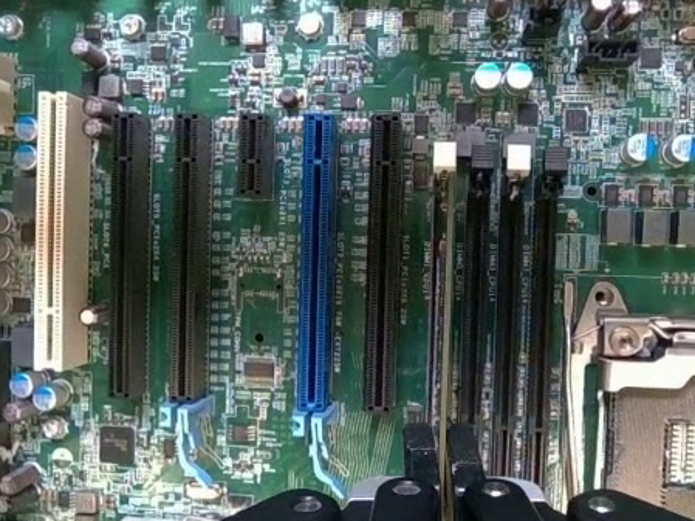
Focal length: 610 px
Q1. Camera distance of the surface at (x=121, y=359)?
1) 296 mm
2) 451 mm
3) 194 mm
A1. 3

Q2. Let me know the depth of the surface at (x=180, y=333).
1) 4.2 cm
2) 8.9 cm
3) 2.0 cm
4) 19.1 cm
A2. 4

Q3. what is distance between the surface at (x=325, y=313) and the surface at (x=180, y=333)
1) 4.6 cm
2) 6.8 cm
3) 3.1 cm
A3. 1

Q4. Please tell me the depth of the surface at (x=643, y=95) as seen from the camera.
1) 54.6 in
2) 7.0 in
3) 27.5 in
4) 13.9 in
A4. 2

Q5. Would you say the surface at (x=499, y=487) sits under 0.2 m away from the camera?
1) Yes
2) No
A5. 1

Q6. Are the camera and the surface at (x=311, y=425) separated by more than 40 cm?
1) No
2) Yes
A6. 1

